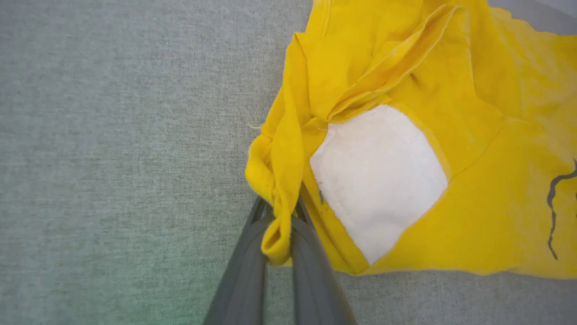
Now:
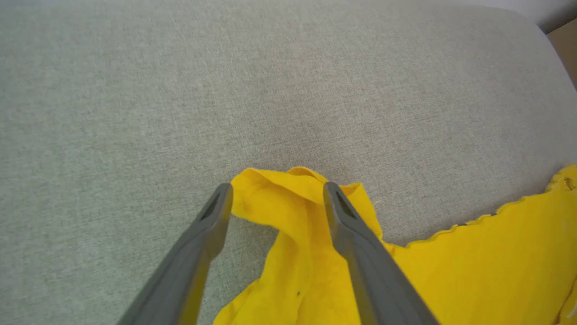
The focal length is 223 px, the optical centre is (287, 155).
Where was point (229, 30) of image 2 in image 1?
out of view
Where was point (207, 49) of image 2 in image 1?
out of view
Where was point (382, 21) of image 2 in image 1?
out of view
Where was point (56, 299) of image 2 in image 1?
[202, 12]
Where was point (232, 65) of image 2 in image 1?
out of view
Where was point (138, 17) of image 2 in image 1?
out of view
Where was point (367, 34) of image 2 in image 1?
out of view
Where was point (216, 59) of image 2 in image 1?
out of view
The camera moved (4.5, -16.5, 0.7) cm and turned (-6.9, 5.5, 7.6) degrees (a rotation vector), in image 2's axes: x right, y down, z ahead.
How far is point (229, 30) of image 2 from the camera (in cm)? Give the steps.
Match in image 1: out of view, so can't triangulate
Estimated depth ≈ 17.9 cm
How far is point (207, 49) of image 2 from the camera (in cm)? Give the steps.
Match in image 1: out of view, so can't triangulate
Estimated depth ≈ 16.8 cm
